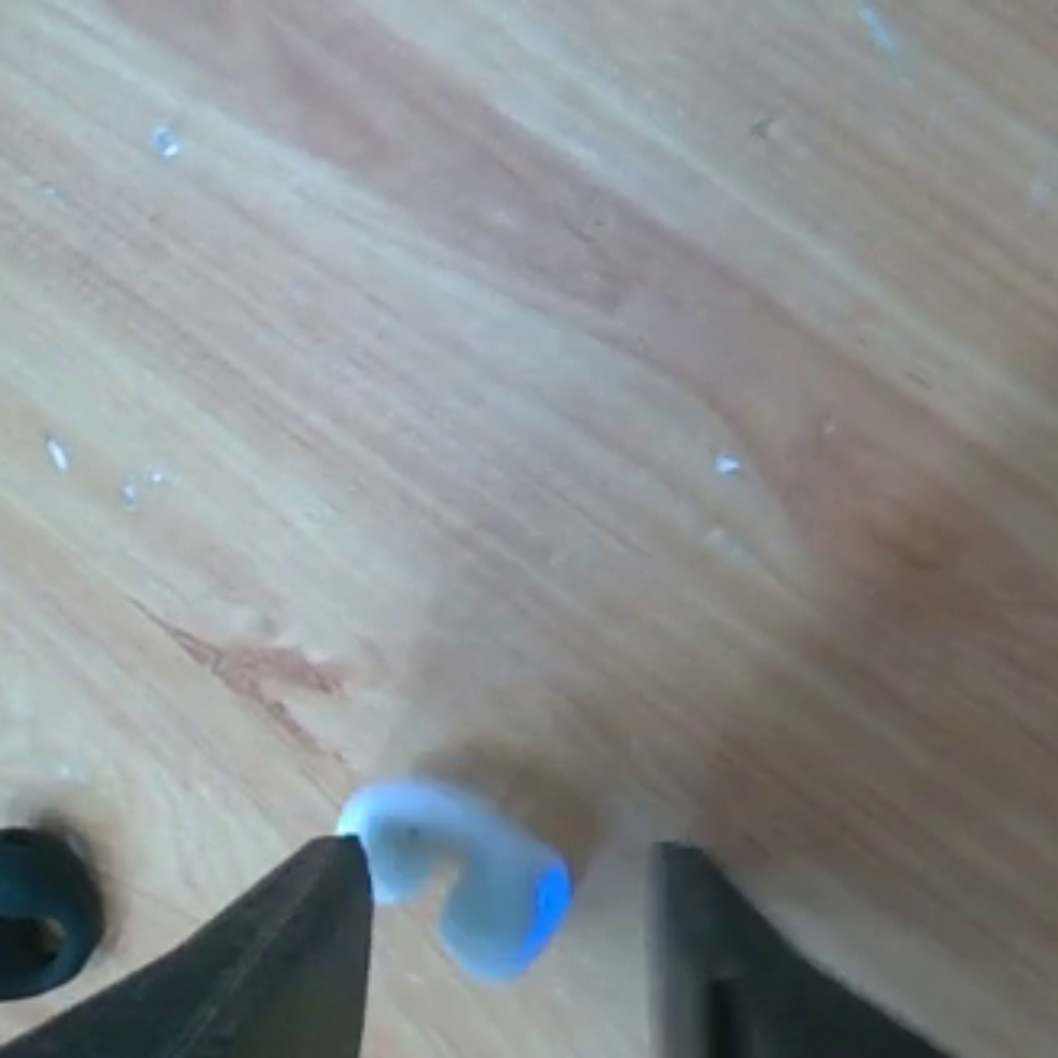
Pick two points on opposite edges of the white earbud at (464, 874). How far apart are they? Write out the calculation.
True span ≈ 2.9 cm
Edges: (360, 792), (548, 940)
Span in pixels = √((548 − 360)² + (940 − 792)²) = 239 px
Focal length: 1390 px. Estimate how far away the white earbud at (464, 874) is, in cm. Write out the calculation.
Distance from the camera = focal length × true span ÷ span in pixels = 1390 × 2.9 ÷ 239 = 16.9 cm
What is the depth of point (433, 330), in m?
0.143
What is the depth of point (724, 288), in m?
0.131
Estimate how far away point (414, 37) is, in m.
0.133
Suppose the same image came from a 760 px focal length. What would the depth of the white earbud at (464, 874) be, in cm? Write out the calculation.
Distance from the camera = focal length × true span ÷ span in pixels = 760 × 2.9 ÷ 239 = 9.2 cm
